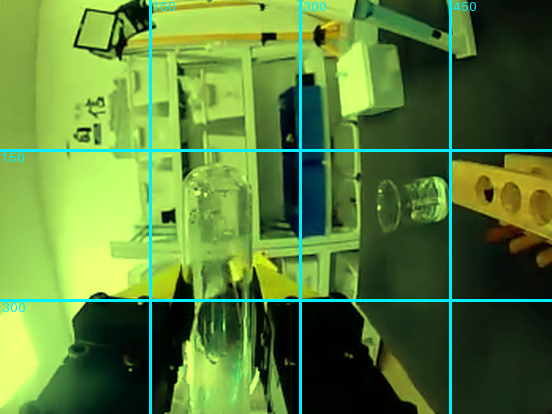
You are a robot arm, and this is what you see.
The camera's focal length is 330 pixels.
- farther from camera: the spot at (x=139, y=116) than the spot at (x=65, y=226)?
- no
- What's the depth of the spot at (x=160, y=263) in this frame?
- The spot at (x=160, y=263) appears at a camera distance of 2.18 metres.
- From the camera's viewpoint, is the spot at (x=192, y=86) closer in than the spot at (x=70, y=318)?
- yes
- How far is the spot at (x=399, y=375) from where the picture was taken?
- The depth of the spot at (x=399, y=375) is 1.97 metres.
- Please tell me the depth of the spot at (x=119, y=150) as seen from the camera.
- Measured from the camera, the spot at (x=119, y=150) is 2.22 metres away.
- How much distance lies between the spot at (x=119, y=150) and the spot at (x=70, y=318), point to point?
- The spot at (x=70, y=318) lies at a distance from the spot at (x=119, y=150) of about 1.64 metres.
